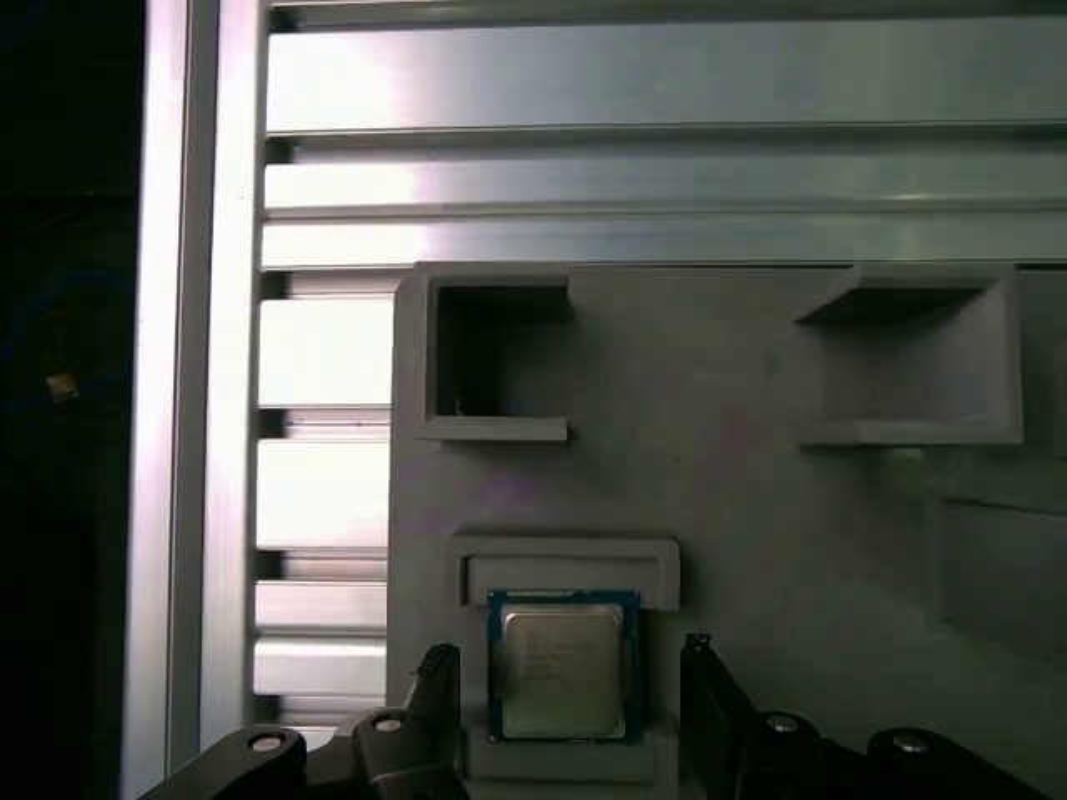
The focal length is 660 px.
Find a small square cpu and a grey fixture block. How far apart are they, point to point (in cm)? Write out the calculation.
Small square cpu: pixel (564, 654), depth ≈ 16.0 cm
Grey fixture block: pixel (917, 337), depth ≈ 16.3 cm
Difference across the image ≈ 11.7 cm
Depth difference = 16.3 - 16.0 = 0.3 cm
Straight-line distance = √(difference across the image² + depth difference²) = √(11.7² + 0.3²) = 11.7 cm
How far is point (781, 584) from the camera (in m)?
0.17
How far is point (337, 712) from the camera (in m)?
0.18
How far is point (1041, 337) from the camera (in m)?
0.17
